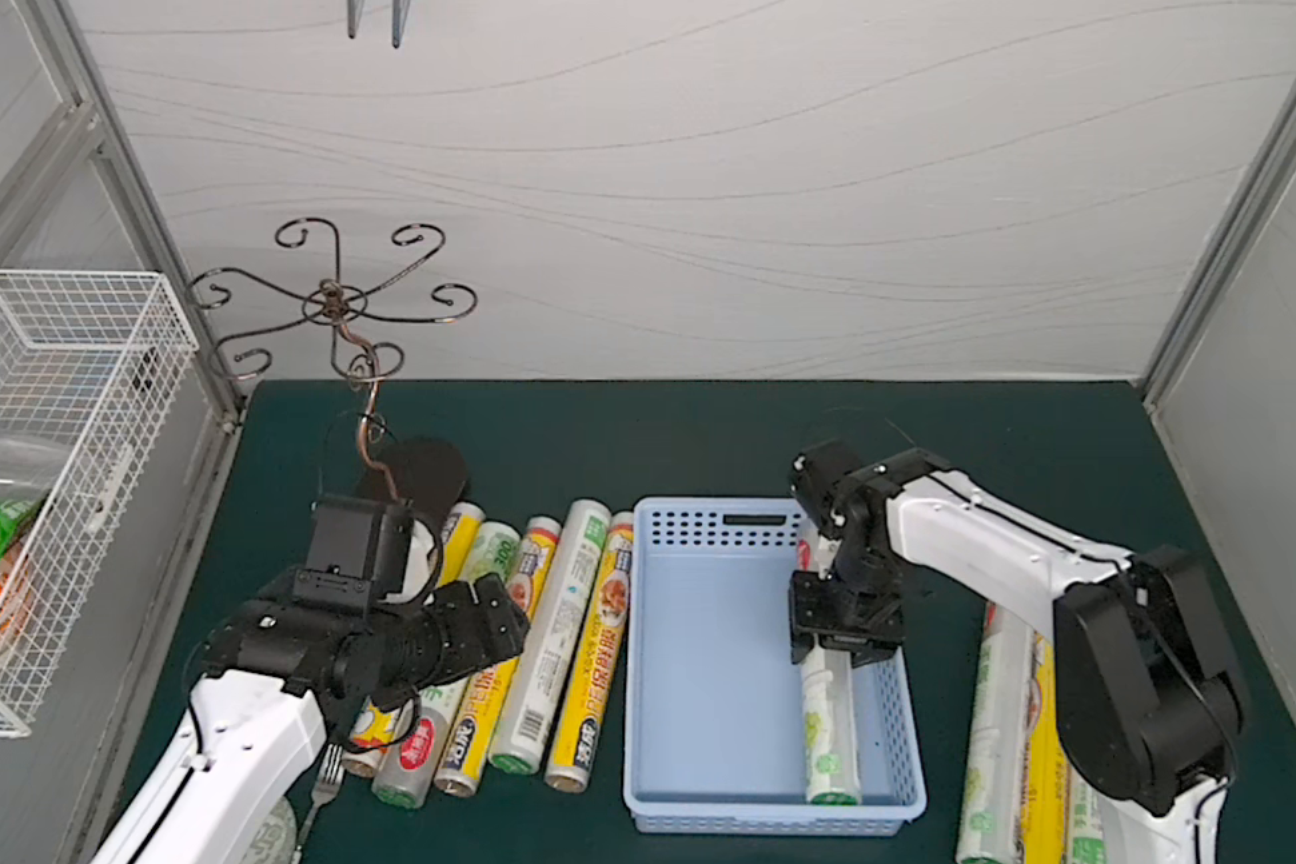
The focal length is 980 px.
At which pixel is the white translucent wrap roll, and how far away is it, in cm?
(518, 751), 88.8 cm
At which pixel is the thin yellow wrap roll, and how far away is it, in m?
(578, 733), 0.902 m
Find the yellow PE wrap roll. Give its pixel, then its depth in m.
(486, 703), 0.921 m
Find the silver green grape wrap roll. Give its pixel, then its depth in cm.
(415, 772), 87.7 cm
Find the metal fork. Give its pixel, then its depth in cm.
(333, 764), 91.0 cm
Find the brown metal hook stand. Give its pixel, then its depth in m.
(339, 309), 0.862 m
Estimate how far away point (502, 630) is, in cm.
72.5
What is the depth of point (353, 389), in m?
0.93
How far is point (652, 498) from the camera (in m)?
1.01
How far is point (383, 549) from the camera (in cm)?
63.3
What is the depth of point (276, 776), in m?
0.51
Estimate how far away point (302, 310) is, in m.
0.86
